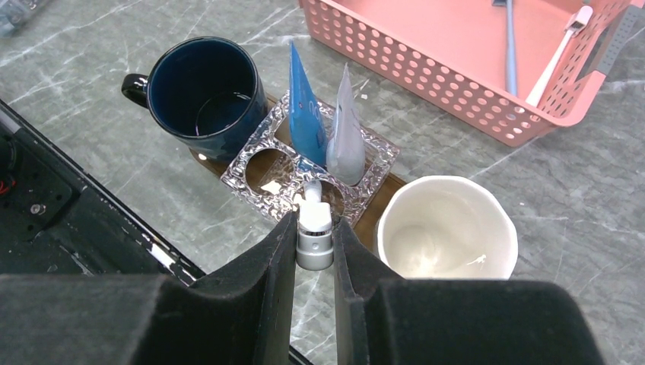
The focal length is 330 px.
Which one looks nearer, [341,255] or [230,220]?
[341,255]

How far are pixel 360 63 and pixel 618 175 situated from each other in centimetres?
30.0

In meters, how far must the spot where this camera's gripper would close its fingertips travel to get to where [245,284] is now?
0.077

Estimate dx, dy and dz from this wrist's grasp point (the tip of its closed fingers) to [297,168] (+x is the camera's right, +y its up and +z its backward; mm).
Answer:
(-18, 28, -97)

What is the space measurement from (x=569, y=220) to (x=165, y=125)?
388 mm

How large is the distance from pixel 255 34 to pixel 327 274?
29.5 centimetres

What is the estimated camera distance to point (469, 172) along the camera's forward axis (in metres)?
0.349

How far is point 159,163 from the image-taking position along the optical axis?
1.196 feet

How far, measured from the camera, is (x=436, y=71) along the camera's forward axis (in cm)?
30.8

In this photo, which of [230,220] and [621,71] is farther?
[621,71]

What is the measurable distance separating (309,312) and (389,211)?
16.9cm

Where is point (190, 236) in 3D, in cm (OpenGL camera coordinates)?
(-14.4, -5.8, -34.4)

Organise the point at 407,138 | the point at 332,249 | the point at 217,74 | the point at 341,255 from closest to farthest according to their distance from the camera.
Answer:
1. the point at 341,255
2. the point at 332,249
3. the point at 217,74
4. the point at 407,138

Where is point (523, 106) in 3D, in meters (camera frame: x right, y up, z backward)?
(0.165, 0.063, -0.277)

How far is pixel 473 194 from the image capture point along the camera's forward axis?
0.674ft

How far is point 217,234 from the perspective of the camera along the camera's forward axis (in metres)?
0.343

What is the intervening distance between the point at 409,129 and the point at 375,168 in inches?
5.54

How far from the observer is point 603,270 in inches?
12.62

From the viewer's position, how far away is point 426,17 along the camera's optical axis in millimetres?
395

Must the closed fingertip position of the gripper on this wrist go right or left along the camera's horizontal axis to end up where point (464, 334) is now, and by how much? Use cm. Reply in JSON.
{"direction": "right", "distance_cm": 1.8}

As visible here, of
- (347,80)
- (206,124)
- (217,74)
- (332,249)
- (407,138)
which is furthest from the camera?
(407,138)

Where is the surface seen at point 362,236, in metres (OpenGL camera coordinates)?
(0.032, -0.052, -0.310)

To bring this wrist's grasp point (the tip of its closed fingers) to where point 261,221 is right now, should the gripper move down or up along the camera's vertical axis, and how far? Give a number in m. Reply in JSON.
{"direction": "down", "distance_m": 0.024}

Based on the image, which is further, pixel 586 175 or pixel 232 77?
pixel 586 175

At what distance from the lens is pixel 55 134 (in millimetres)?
378

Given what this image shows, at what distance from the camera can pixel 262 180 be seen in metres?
0.246

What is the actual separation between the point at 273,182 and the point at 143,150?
0.212 metres
